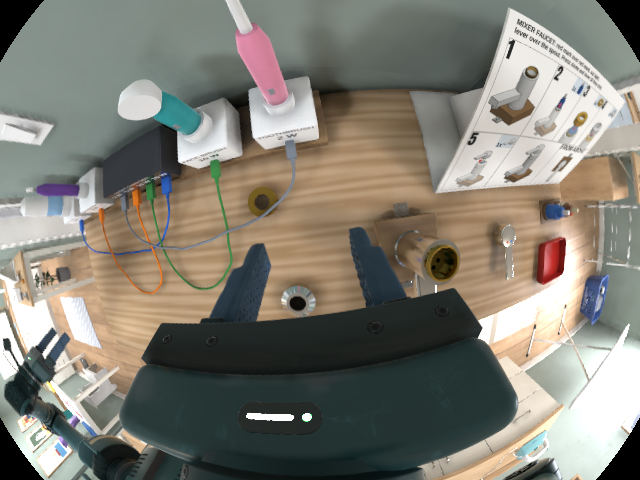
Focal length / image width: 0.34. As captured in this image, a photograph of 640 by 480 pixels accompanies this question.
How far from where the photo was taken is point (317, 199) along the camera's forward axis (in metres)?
0.342

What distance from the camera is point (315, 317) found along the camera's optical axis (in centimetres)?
6.4

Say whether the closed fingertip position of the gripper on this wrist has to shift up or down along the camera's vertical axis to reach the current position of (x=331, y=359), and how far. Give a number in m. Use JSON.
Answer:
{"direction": "down", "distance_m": 0.024}

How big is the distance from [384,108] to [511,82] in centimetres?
22.1

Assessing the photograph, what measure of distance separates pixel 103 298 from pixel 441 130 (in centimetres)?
90.0

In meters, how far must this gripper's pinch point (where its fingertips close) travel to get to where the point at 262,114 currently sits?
0.203

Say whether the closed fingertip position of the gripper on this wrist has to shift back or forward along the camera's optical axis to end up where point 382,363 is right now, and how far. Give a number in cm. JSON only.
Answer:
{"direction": "back", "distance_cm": 10.5}

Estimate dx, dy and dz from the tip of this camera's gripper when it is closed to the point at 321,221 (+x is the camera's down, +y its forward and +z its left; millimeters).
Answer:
(-35, 194, -11)

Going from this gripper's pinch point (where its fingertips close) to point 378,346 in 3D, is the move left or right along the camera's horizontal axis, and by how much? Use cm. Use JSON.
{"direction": "right", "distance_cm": 2.3}

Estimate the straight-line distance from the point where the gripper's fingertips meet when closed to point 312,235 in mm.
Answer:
197

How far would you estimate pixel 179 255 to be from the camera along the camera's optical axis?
362mm

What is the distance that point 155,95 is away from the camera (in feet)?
0.422

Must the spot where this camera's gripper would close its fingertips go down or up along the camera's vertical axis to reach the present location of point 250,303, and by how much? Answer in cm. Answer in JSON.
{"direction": "down", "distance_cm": 2.7}

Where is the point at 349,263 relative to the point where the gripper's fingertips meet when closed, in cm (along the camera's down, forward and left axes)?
(3.2, 20.0, -5.6)

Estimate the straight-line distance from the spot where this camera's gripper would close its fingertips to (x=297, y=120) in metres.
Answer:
0.182

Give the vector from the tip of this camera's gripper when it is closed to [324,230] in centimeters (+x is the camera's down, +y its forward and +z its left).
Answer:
(-2.1, 19.5, -1.5)

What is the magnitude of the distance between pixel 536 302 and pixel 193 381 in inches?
91.59

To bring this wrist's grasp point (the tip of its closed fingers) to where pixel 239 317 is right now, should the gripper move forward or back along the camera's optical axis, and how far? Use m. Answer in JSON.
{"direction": "back", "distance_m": 0.061}

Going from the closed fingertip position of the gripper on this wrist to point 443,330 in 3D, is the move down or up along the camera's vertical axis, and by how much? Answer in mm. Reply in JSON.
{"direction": "down", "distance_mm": 19}

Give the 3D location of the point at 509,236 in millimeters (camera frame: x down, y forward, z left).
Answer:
(-7, 311, -361)
